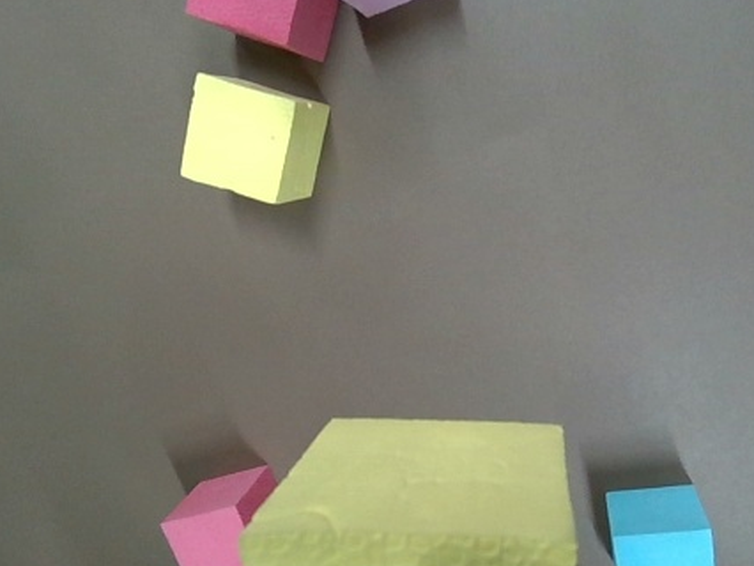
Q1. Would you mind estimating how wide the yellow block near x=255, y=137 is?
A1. 0.077 m.

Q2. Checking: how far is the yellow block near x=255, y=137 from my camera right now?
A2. 0.380 m.

